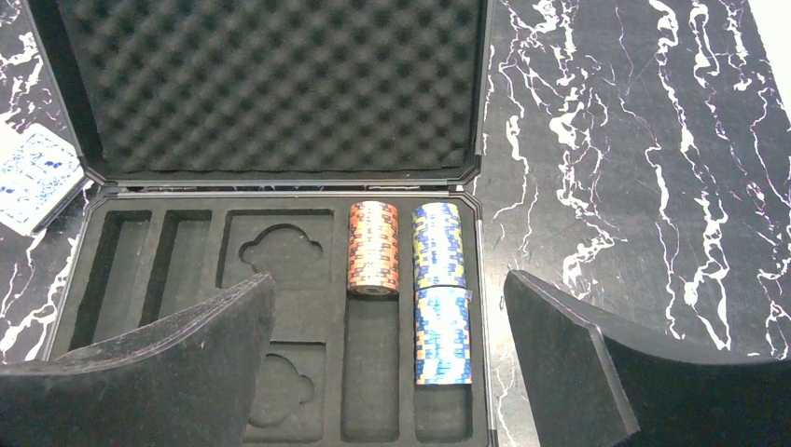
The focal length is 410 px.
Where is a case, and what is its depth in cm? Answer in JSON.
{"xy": [265, 112], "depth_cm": 33.2}
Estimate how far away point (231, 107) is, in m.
0.331
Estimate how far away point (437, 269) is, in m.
0.300
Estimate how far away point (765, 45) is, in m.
0.453
